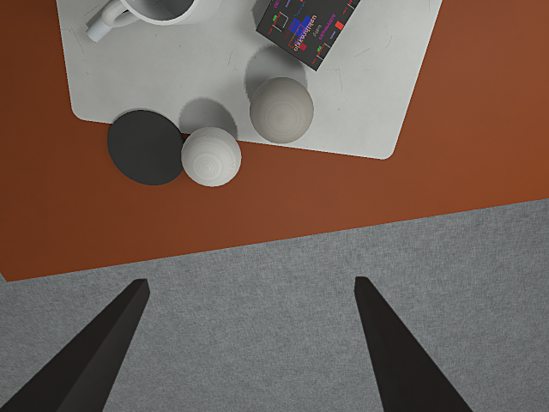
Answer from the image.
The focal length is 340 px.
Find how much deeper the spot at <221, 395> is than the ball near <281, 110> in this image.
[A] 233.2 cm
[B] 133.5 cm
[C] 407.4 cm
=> B
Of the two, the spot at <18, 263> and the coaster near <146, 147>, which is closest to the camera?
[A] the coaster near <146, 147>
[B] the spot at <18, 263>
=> A
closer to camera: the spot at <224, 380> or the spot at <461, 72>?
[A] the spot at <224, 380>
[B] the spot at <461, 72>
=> B
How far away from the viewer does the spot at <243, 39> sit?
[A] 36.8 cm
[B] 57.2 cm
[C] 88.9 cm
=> A
